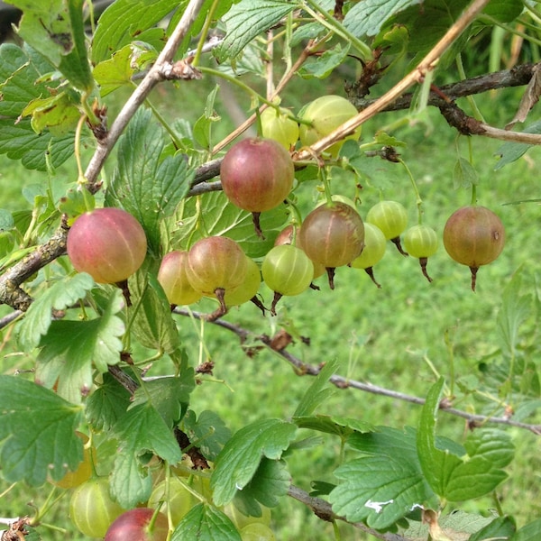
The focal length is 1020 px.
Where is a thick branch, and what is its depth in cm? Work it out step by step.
Location: (462, 87)
Edge pixels: (357, 107), (534, 71)
Apparent span = √((534 − 357)² + (107 − 71)²) = 181 px
True span ≈ 4.5 cm
Distance from the camera = focal length × true span / apparent span = 1020 × 4.5 / 181 = 25.4 cm
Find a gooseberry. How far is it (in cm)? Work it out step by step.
Location: (257, 175)
Edge pixels: (258, 233), (261, 138)
Apparent span = √((261 − 258)² + (233 − 138)²) = 95 px
True span ≈ 2.1 cm
Distance from the camera = focal length × true span / apparent span = 1020 × 2.1 / 95 = 22.5 cm
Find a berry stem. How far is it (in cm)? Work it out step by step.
Location: (416, 192)
Edge pixels: (400, 158), (422, 222)
Apparent span = √((422 − 400)² + (222 − 158)²) = 68 px
True span ≈ 1.9 cm
Distance from the camera = focal length × true span / apparent span = 1020 × 1.9 / 68 = 28.5 cm
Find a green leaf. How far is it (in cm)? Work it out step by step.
Location: (147, 177)
Edge pixels: (142, 108), (156, 254)
Apparent span = √((156 − 142)² + (254 − 108)²) = 147 px
True span ≈ 3.5 cm
Distance from the camera = focal length × true span / apparent span = 1020 × 3.5 / 147 = 24.3 cm
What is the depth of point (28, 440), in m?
0.22
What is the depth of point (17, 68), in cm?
26.5
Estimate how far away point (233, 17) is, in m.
0.27
